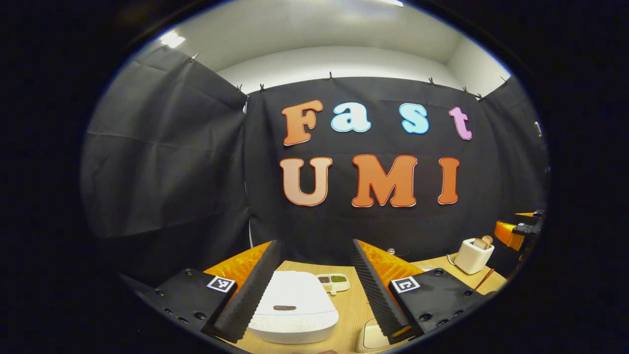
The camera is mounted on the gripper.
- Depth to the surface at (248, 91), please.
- 110.0 cm
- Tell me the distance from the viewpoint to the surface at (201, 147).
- 67.8 cm
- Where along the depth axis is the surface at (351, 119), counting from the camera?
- 85.0 cm
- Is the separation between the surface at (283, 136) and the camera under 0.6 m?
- nope
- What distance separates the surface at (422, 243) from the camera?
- 62.5 cm
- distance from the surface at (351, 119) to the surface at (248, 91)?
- 95.9 cm
